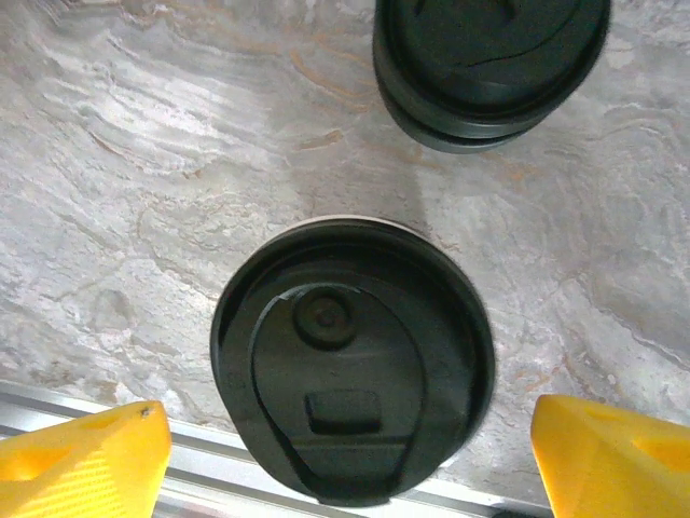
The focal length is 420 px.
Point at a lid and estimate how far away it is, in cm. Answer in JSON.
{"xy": [353, 351], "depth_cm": 11.4}
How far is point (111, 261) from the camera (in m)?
0.273
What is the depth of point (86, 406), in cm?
30.4
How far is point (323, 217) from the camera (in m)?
0.240
